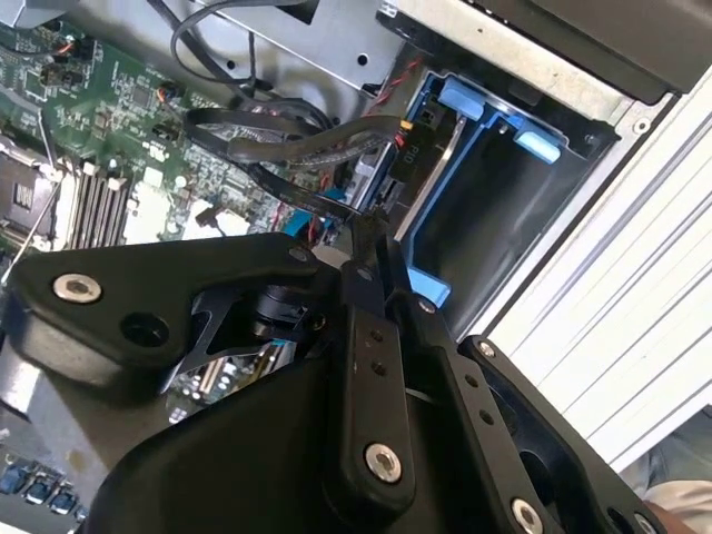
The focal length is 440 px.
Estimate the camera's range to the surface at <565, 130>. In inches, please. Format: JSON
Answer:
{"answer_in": 6}
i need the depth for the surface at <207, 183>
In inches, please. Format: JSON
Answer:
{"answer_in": 13}
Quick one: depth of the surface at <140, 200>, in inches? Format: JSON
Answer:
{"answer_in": 14}
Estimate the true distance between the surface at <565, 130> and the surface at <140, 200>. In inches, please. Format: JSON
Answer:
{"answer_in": 12}
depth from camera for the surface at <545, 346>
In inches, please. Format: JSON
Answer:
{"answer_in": 15}
